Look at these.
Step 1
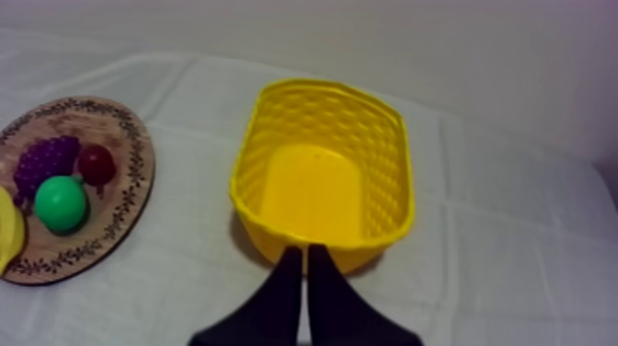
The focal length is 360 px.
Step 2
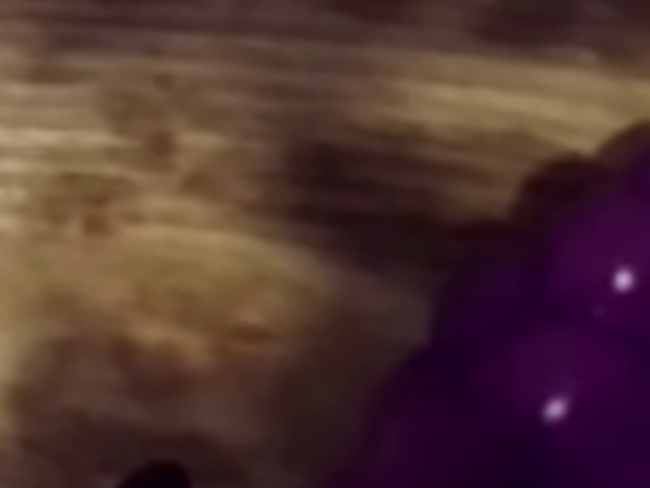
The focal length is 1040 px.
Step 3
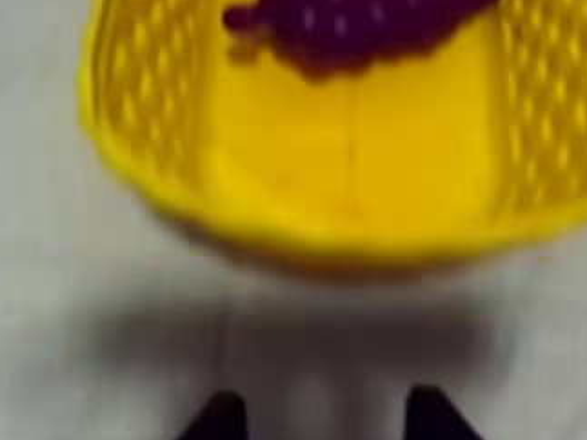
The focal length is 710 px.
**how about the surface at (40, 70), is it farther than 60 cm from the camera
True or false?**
False.

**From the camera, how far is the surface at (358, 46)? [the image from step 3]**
26.8 cm.

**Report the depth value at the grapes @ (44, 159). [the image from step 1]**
34.3 cm.

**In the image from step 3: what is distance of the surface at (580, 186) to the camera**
22.0 cm.

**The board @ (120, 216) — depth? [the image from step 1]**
36.6 cm.

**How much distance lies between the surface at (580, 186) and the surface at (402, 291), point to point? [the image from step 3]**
9.2 cm.

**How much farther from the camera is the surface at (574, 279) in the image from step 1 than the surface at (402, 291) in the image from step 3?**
17.0 cm.

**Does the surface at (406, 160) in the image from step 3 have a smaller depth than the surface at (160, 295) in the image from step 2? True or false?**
False.

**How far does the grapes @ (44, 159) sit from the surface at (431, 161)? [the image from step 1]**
55.0 cm.

